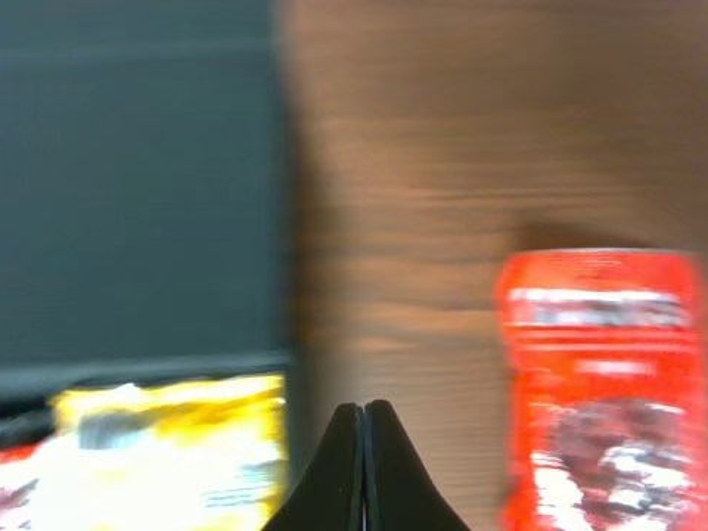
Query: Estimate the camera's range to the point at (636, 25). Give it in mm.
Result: 271mm.
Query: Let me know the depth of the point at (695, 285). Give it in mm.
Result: 267mm.
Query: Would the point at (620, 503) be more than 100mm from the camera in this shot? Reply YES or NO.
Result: YES.
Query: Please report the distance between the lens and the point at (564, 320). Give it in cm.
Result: 24.0cm.
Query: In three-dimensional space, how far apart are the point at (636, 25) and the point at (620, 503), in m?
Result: 0.260m.
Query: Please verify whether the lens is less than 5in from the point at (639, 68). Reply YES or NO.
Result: NO.
